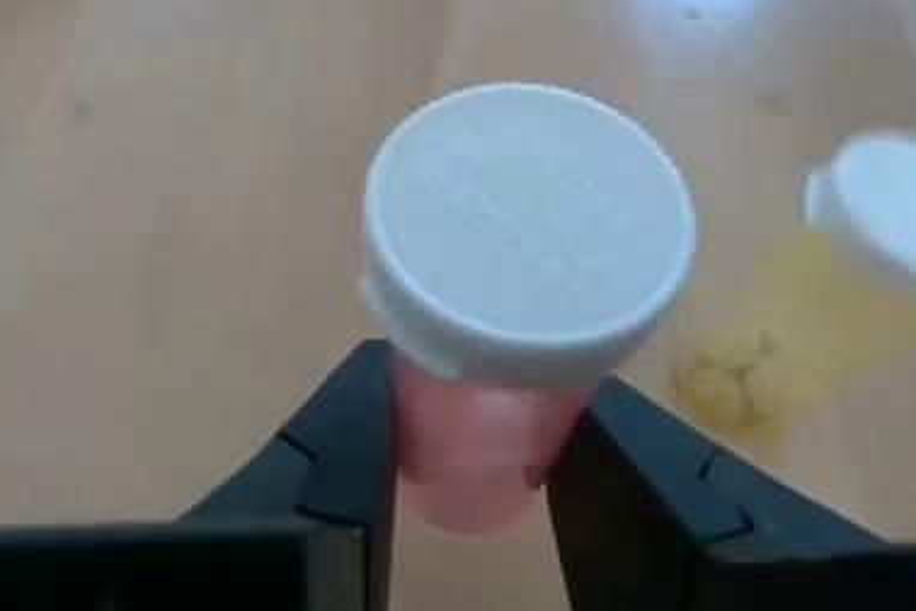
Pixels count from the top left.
[request] If the yellow medicine bottle at (902,243) were perfectly sharp in this shot, would any blur on the white cap at (531,219) come from it being behind the focus or in front of the focus? Answer in JSON.
[reply] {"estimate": "in front of the focus"}
[request] Which way should the wrist shift in the image, right or left, to go from hovering above the white cap at (531,219) to hovering above the yellow medicine bottle at (902,243)? Answer in JSON.
[reply] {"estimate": "right"}
[request] Suppose a gust pushed the yellow medicine bottle at (902,243) rightward in the camera's view. Would that bring it nearer to the white cap at (531,219) side to side? Answer in JSON.
[reply] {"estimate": "no"}
[request] If the camera fired its flash, would the white cap at (531,219) catch less of that light than the yellow medicine bottle at (902,243)? Answer in JSON.
[reply] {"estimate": "no"}
